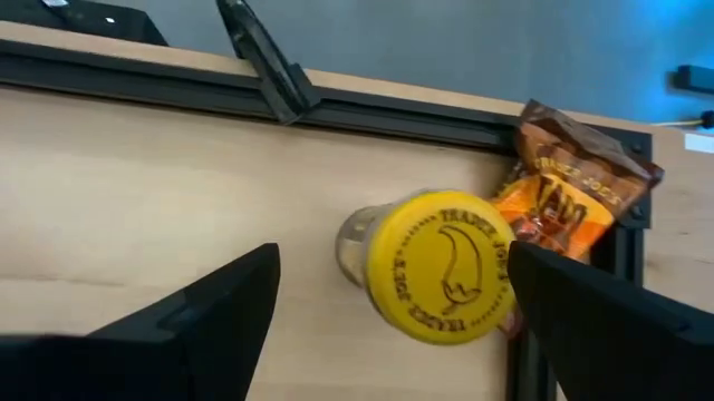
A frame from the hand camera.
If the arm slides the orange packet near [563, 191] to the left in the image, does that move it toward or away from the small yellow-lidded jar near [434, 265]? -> Toward.
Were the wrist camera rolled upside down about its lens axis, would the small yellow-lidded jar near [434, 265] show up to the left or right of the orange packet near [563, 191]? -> Right.
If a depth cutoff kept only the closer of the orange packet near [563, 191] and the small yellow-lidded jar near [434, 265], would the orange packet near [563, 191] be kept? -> No.
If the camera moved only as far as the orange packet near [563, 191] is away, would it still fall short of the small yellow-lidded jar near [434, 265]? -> No.
